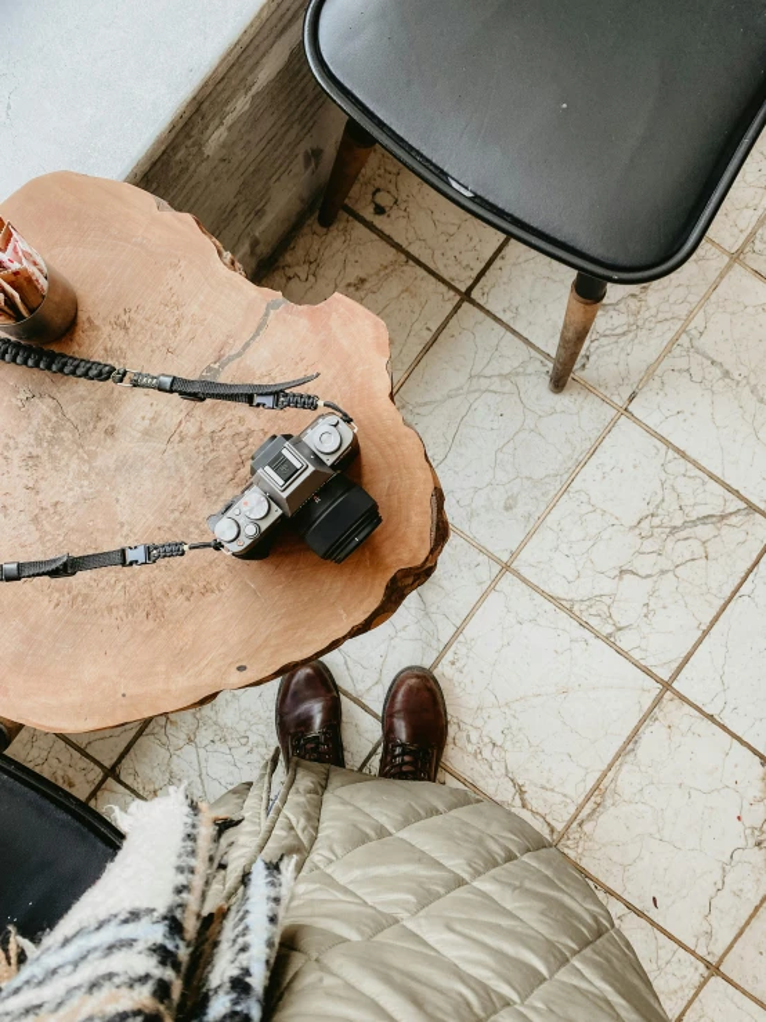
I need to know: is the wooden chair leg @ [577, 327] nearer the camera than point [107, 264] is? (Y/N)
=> N
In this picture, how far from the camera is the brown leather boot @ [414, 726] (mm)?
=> 1597 mm
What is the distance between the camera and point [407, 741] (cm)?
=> 159.7 cm
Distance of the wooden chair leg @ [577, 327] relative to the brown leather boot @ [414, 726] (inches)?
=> 21.9 in
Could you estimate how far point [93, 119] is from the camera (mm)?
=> 1323 mm
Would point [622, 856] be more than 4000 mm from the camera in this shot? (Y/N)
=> N
